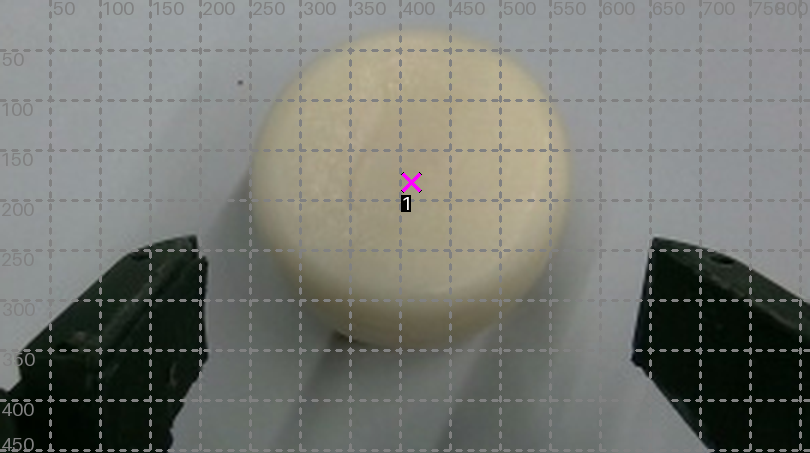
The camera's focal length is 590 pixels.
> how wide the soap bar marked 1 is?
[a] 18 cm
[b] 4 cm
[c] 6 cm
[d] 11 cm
[c]
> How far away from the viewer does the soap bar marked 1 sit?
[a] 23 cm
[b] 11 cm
[b]
